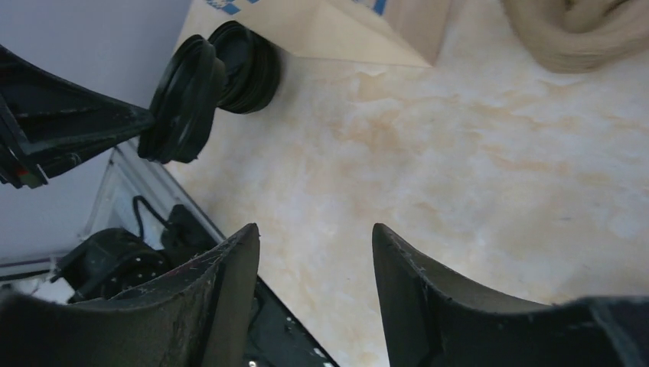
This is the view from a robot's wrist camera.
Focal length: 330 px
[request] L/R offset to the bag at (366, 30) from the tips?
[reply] 3.7 cm right
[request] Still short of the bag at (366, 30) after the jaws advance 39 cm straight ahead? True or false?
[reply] False
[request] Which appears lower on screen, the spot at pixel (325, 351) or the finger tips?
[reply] The spot at pixel (325, 351)
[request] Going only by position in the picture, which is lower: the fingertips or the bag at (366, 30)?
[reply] The fingertips
